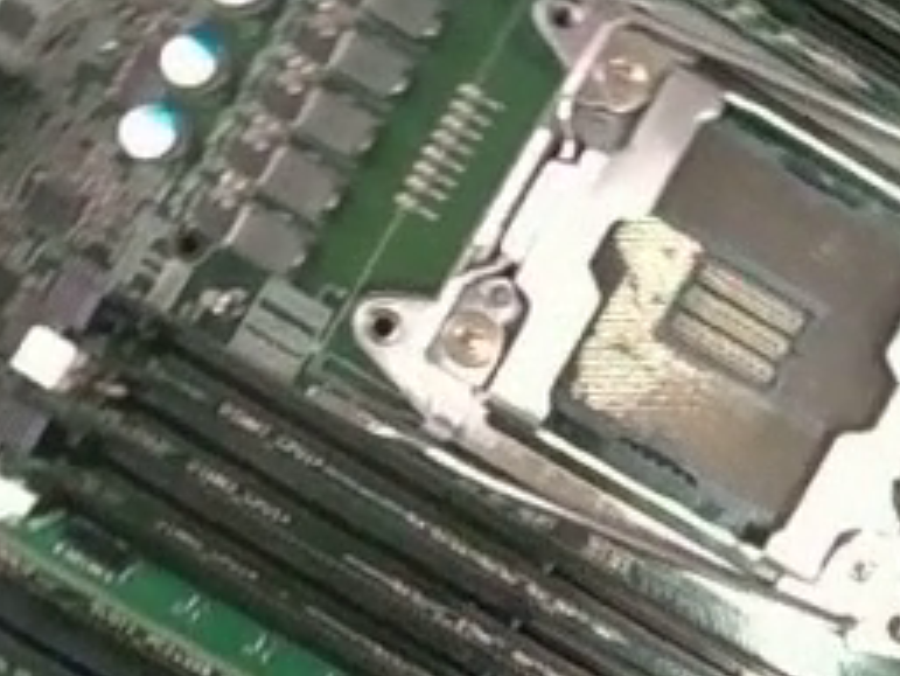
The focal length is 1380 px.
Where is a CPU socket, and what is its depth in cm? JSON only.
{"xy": [740, 316], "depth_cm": 21.4}
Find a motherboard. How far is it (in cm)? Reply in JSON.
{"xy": [499, 229], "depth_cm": 21.4}
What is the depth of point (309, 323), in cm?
21.5
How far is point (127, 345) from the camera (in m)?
0.203
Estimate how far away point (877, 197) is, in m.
0.214
